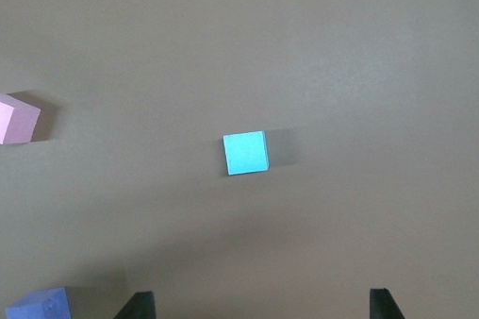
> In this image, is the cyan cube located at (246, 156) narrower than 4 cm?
nope
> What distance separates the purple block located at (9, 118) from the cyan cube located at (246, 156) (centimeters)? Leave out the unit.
36.2
